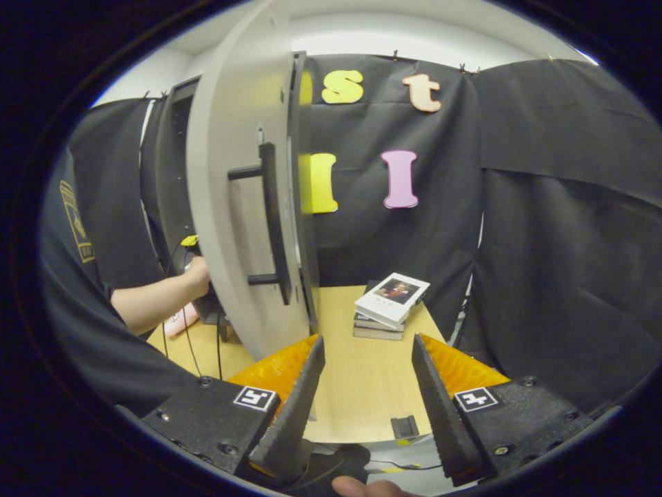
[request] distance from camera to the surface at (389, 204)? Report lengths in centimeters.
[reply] 87.6 centimeters
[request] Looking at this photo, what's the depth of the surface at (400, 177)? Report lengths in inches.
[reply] 33.2 inches
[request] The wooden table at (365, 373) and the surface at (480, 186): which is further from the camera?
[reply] the surface at (480, 186)
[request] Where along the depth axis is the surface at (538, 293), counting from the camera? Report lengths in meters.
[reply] 0.583 meters
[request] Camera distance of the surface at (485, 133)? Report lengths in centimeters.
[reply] 73.0 centimeters
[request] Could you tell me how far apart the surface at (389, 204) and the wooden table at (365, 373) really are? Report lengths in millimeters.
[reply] 708 millimeters
